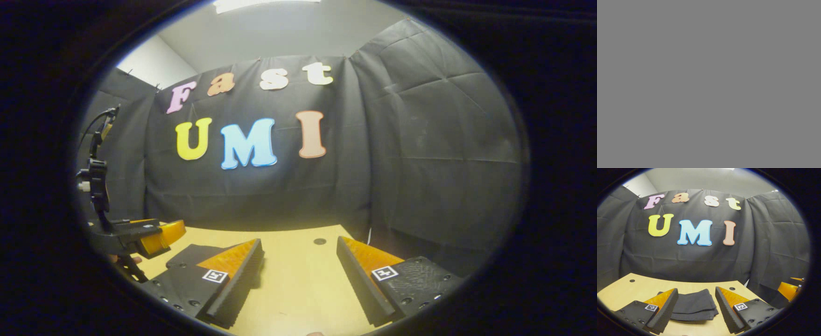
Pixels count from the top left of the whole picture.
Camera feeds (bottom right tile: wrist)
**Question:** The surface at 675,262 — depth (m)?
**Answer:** 0.802 m

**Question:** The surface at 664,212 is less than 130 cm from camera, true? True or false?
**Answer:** true

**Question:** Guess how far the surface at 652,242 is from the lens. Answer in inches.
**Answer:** 28.6 in

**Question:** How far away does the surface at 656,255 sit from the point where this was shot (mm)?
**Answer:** 743 mm

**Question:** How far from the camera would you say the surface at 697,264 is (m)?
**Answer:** 0.863 m

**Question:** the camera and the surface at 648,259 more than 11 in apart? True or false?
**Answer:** true

